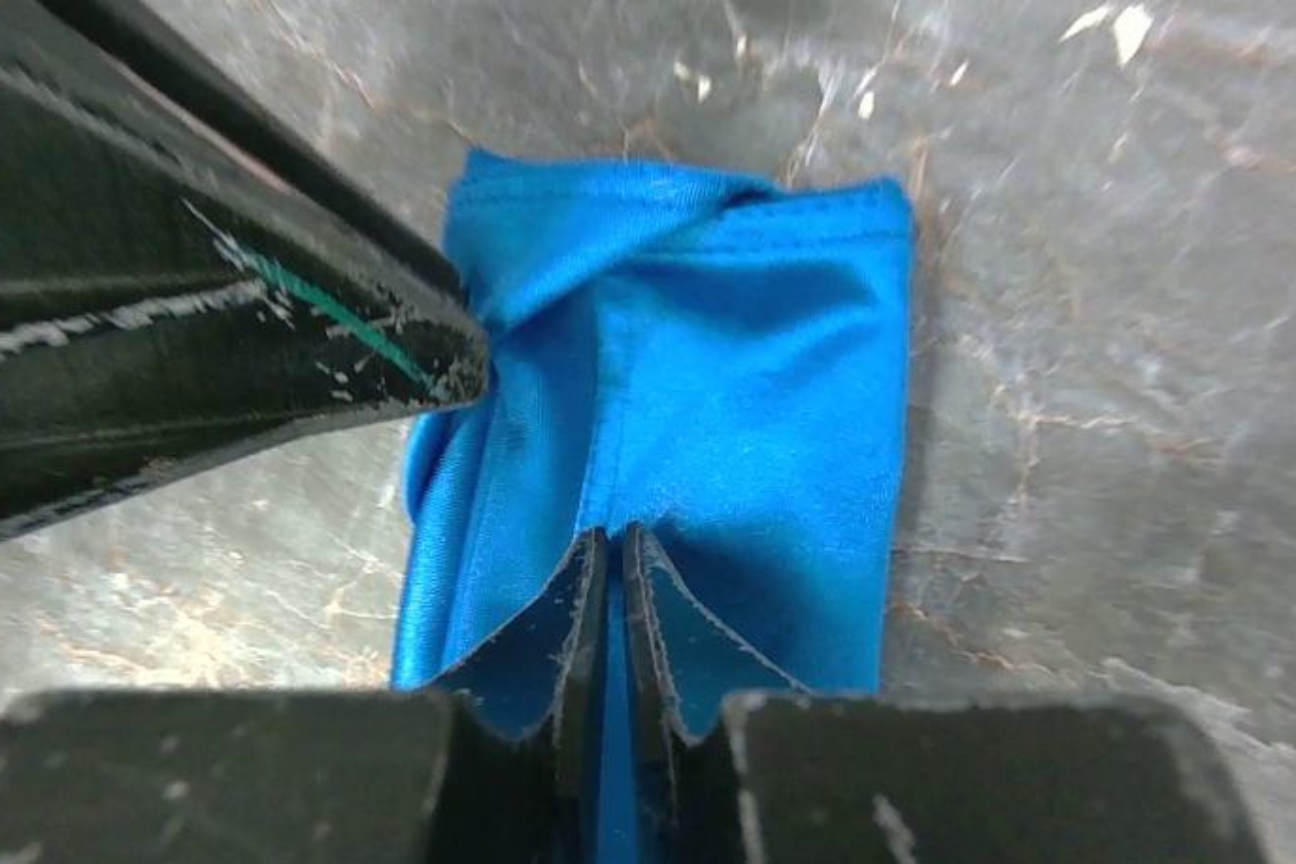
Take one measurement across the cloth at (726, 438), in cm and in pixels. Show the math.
Actual span ≈ 9.2 cm
Endpoints: (424, 418), (900, 451)
Span in pixels = √((900 − 424)² + (451 − 418)²) = 477 px
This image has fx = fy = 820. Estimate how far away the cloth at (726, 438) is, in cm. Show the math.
Depth = focal length × actual span ÷ span in pixels = 820 × 9.2 ÷ 477 = 15.8 cm
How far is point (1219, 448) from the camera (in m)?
0.13
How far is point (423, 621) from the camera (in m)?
0.16
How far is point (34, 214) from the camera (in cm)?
8.5
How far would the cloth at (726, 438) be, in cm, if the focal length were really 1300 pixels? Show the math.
Depth = focal length × actual span ÷ span in pixels = 1300 × 9.2 ÷ 477 = 25.1 cm
